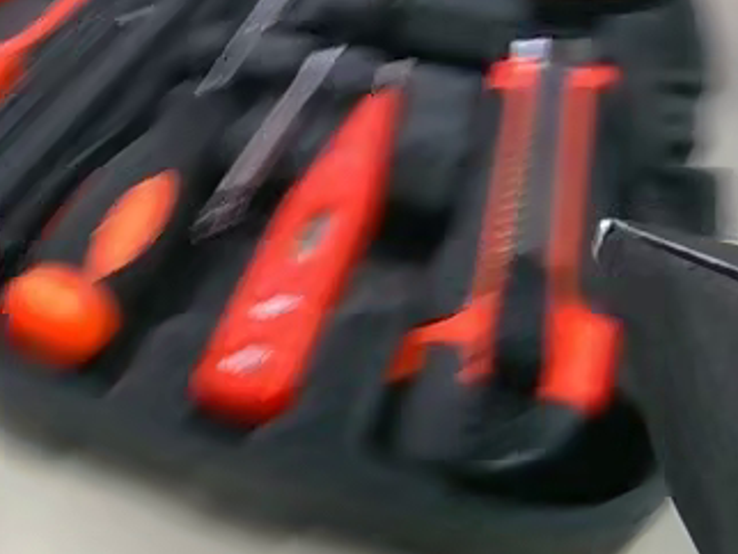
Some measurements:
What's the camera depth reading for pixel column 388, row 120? 22.1 cm
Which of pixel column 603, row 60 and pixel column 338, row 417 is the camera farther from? Pixel column 603, row 60
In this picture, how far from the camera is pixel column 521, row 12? 27.3 cm
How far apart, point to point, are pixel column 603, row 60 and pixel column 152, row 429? 16.9 cm
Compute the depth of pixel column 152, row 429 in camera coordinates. 14.7 cm
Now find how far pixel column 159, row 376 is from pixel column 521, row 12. 17.0 cm
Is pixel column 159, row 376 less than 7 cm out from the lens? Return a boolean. False
